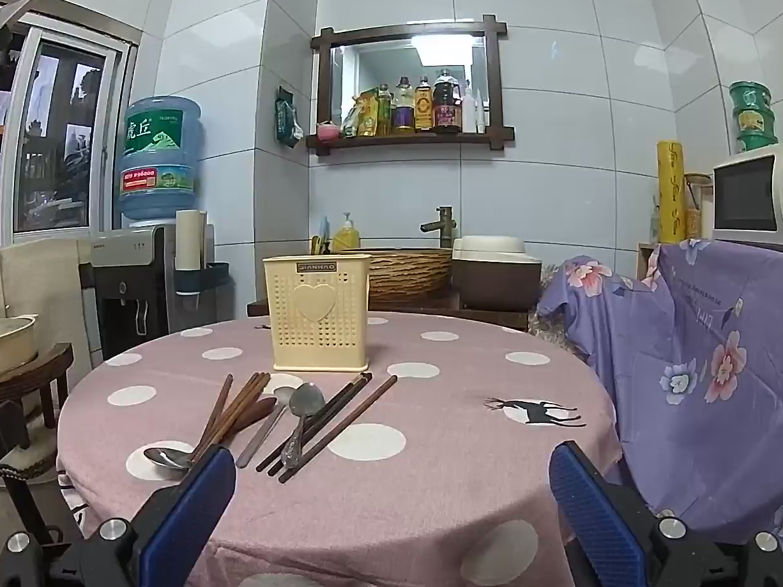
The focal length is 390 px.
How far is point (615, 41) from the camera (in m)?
1.051
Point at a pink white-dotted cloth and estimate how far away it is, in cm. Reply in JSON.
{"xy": [410, 551], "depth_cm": 22.0}
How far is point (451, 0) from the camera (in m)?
1.154
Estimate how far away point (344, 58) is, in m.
1.319
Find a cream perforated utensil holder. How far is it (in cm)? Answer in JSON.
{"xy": [318, 297], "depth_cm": 51.1}
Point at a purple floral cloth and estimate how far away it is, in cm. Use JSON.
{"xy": [701, 375], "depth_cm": 72.3}
